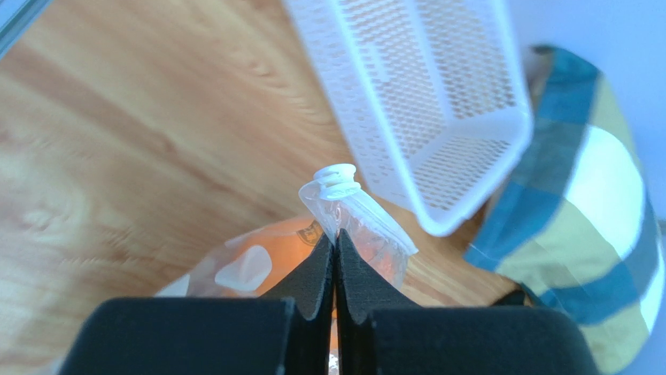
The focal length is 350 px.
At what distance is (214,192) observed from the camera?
31.4 centimetres

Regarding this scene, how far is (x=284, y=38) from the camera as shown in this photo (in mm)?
360

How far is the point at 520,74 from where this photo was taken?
1.425 ft

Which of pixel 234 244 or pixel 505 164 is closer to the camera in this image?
pixel 234 244

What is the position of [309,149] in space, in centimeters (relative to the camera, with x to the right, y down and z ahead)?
(-2.5, -4.1, 37.5)

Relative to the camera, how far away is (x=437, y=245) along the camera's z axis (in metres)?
0.505

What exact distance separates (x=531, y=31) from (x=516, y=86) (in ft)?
0.624

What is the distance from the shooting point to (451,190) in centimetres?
39.3

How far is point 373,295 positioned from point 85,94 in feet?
0.914

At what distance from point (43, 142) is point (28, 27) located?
79mm

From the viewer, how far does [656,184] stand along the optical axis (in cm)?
69.6

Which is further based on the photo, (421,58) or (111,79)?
(421,58)

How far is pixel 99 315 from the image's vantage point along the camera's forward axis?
33mm

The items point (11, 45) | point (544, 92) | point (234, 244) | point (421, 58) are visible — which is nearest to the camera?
point (11, 45)

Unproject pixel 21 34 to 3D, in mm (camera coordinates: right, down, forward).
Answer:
(-212, -104, 239)

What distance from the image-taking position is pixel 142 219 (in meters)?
0.279

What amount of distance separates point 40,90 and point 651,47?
2.376 feet

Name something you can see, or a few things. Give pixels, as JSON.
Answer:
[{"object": "zip strip", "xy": [337, 175]}]
